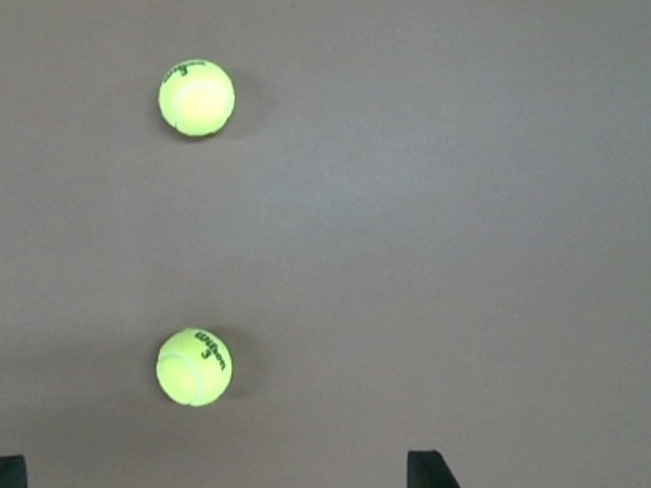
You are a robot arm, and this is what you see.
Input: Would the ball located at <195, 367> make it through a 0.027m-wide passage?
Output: No.
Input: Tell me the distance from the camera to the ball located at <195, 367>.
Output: 0.559m.
